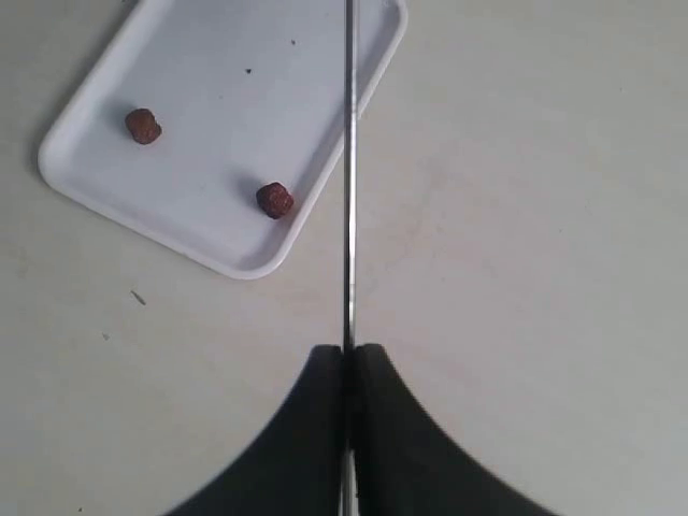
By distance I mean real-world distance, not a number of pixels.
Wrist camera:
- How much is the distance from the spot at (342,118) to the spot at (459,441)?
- ~0.246 meters.
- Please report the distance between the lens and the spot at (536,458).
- ~0.355 meters.
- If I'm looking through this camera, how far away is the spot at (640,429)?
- ~0.362 meters.
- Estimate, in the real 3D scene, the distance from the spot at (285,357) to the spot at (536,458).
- ~0.181 meters.
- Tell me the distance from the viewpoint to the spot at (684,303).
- ~0.384 meters.
